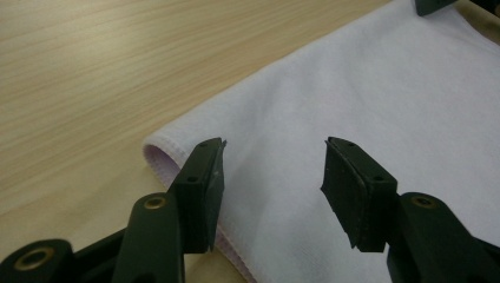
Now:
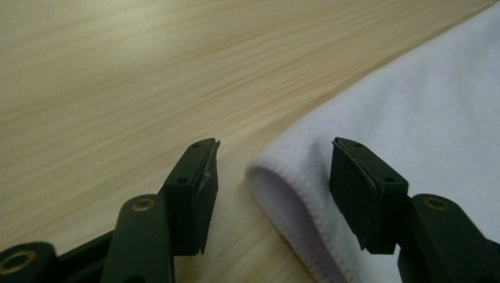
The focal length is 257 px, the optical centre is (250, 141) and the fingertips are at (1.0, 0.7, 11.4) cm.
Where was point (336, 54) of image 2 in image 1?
[245, 52]
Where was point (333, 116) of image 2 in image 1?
[229, 100]
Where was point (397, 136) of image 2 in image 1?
[288, 114]
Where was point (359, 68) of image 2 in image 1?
[264, 62]
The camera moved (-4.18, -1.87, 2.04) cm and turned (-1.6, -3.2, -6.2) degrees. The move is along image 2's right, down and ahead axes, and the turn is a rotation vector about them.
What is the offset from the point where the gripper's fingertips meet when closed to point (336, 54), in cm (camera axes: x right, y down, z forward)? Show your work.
In image 1: (245, 52)
Lens distortion: small
With the camera's turn undone = (245, 52) rotated by (1.6, 3.2, 6.2) degrees = (270, 45)
Shift in x = 270 - 336 = -66 px
Pixels from centre = 270 - 250 = 20 px
Depth = (focal length × move right - pixels from centre × move ahead) / shift = (257 × (-4.18) - 20 × 2.04) / (-66) = (-1074.26 - 40.8) / (-66) = -1115.06 / (-66) = 16.9 cm
Right of the camera = (x - centre x) × depth / focal length = (336 - 250) × 16.9 / 257 = 5.7 cm
Down from the camera = (y - centre y) × depth / focal length = (54 - 141) × 16.9 / 257 = -5.7 cm
From the fingertips = (right, down, depth) - fingertips = (5.7, -5.7, 16.9) - (1.0, 0.7, 11.4) = (4.7, -6.4, 5.5) cm
Would closing now pinch that exact spot? no
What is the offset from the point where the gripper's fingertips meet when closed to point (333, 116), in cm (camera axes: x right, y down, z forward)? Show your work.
In image 1: (229, 100)
Lens distortion: small
With the camera's turn undone = (229, 100) rotated by (1.6, 3.2, 6.2) degrees = (248, 91)
Shift in x = 248 - 333 = -85 px
Pixels from centre = 248 - 250 = -2 px
Depth = (focal length × move right - pixels from centre × move ahead) / shift = (257 × (-4.18) - (-2) × 2.04) / (-85) = (-1074.26 - (-4.08)) / (-85) = -1070.18 / (-85) = 12.6 cm
Right of the camera = (x - centre x) × depth / focal length = (333 - 250) × 12.6 / 257 = 4.1 cm
Down from the camera = (y - centre y) × depth / focal length = (116 - 141) × 12.6 / 257 = -1.2 cm
From the fingertips = (right, down, depth) - fingertips = (4.1, -1.2, 12.6) - (1.0, 0.7, 11.4) = (3.1, -1.9, 1.2) cm
Would closing now pinch that exact spot? no
